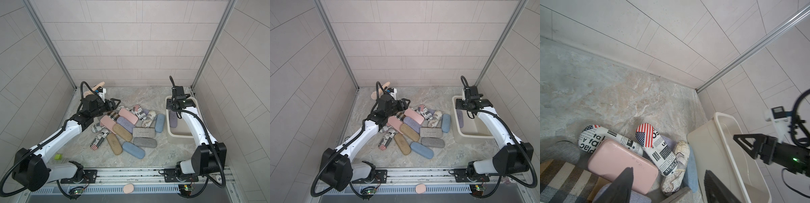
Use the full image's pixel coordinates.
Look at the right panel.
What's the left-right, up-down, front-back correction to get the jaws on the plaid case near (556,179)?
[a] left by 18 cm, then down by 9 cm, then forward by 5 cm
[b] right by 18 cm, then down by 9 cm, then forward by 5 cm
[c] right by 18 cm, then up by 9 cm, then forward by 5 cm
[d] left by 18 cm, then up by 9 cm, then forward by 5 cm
[a]
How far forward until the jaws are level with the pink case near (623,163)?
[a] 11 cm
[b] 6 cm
[a]
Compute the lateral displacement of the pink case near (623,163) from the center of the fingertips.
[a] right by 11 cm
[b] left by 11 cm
[b]
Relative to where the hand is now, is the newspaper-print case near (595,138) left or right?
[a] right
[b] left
[b]
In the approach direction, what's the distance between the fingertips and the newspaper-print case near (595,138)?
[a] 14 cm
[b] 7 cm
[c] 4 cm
[a]
